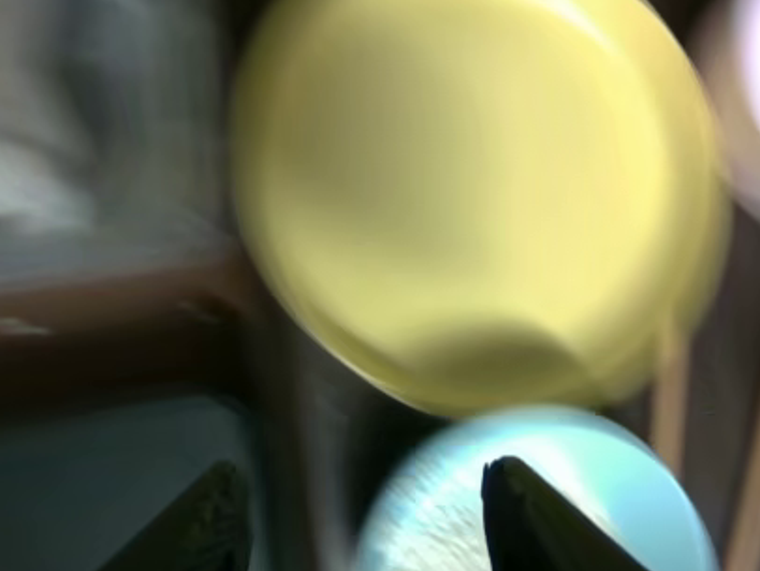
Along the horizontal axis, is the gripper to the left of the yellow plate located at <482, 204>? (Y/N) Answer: Y
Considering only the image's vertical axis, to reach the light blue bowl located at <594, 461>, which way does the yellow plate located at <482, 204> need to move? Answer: down
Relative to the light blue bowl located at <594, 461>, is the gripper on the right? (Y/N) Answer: N
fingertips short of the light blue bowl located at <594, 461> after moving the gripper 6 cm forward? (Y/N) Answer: Y
